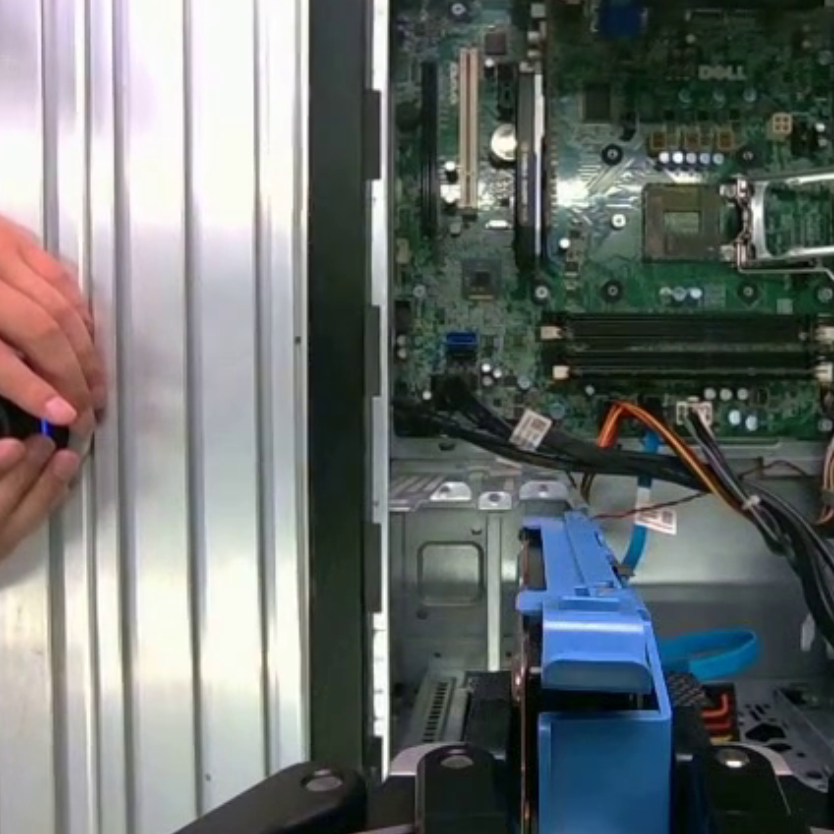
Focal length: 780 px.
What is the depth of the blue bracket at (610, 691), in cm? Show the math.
Real size: about 2.1 cm
Endpoints: (541, 697), (664, 687)
Apparent size = sqrt((664 - 541)^2 + (697 - 687)^2) = 123 px
Depth = focal length * real size / apparent size = 780 * 2.1 / 123 = 13.3 cm
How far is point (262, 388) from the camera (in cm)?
44.3
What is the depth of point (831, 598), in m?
0.333
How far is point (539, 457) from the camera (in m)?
0.366
